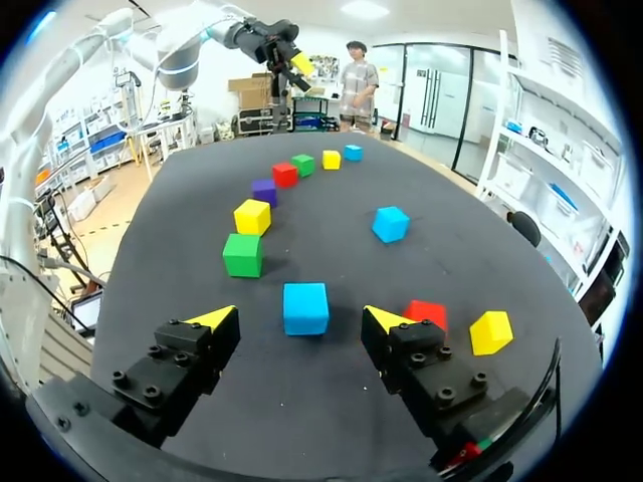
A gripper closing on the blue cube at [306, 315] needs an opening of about 29 millimeters.
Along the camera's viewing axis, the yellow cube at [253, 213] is 220 millimeters out.
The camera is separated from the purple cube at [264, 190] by 266 millimeters.
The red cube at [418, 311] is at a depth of 132 millimeters.
